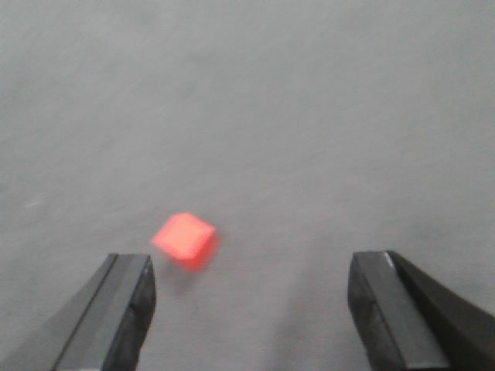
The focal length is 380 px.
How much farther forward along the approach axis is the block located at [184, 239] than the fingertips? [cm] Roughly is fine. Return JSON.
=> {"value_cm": 20}
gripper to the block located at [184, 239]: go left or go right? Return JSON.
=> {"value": "left"}
